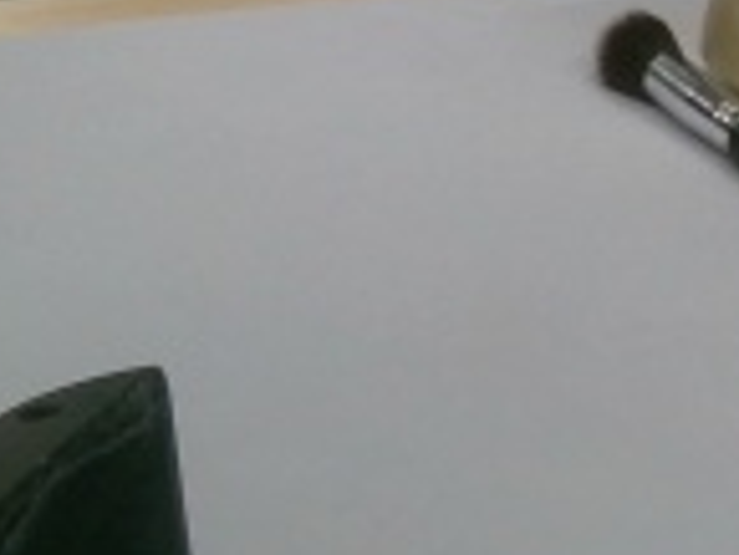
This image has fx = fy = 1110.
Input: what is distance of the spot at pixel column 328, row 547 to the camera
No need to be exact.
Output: 225 millimetres
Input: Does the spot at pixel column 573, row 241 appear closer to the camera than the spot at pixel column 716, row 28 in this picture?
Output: yes
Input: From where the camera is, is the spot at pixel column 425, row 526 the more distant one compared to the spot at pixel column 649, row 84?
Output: no
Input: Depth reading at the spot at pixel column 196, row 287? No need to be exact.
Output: 304 millimetres
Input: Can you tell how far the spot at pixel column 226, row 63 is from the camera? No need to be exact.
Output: 429 millimetres
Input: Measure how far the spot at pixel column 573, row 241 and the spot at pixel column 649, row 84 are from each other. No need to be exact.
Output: 108 millimetres
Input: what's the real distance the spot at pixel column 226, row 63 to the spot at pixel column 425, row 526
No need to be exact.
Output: 245 millimetres
